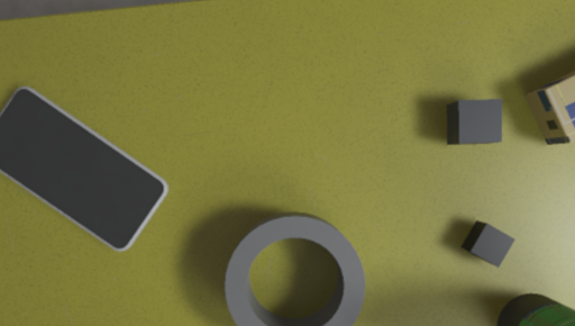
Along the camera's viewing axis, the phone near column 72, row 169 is 19.1 in out.
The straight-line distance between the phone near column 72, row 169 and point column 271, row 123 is 6.7 in.
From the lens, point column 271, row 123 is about 19.5 in away.
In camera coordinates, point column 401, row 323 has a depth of 19.5 in.
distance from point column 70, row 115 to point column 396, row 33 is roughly 11.0 in
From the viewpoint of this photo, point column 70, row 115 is 19.1 in away.
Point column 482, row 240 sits 18.5 in from the camera.
